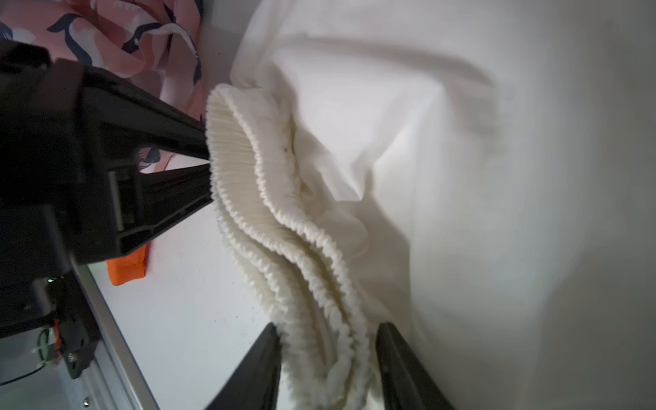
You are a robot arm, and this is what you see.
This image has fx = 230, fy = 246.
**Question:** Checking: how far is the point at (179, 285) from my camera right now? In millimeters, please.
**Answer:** Depth: 204mm.

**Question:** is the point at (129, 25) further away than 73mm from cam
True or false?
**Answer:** true

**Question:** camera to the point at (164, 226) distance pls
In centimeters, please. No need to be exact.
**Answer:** It's about 12cm away.

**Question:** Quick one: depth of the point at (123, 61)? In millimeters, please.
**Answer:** It's roughly 155mm from the lens.

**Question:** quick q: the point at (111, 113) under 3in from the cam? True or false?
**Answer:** false

